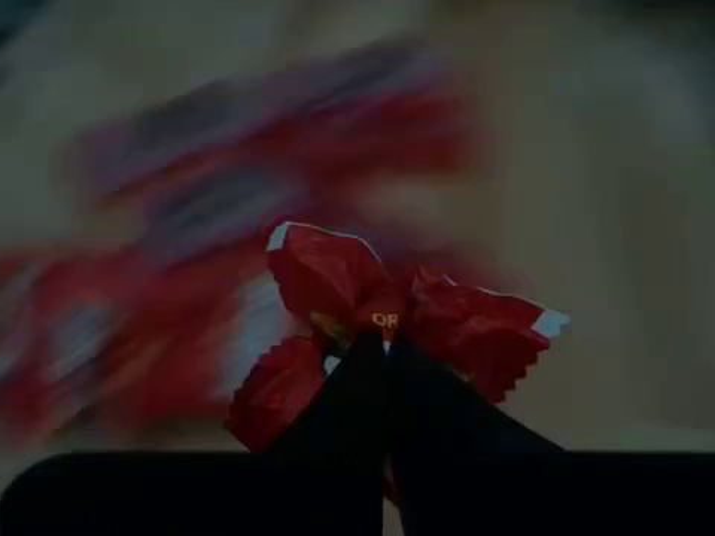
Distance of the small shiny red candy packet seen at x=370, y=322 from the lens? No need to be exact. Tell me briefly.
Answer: Depth: 12 centimeters.
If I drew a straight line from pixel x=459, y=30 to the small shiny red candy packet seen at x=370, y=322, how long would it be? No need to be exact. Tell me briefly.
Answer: Approximately 27 centimeters.
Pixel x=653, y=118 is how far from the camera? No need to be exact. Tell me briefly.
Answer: Approximately 27 centimeters.
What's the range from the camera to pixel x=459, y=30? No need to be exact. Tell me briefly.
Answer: 32 centimeters, roughly.
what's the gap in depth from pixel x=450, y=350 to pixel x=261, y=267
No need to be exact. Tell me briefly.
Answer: Around 10 centimeters deeper.
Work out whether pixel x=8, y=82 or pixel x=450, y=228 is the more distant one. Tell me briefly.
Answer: Pixel x=8, y=82 is further.
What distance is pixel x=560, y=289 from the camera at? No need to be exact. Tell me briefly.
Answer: Pixel x=560, y=289 sits about 21 centimeters away.
